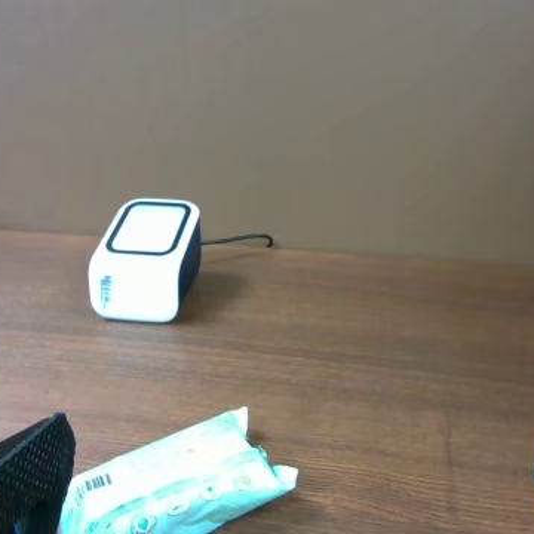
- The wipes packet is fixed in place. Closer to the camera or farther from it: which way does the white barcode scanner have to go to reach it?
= closer
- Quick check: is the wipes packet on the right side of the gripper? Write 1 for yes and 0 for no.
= 0
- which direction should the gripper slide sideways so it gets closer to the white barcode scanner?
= left
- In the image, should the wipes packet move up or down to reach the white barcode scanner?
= up
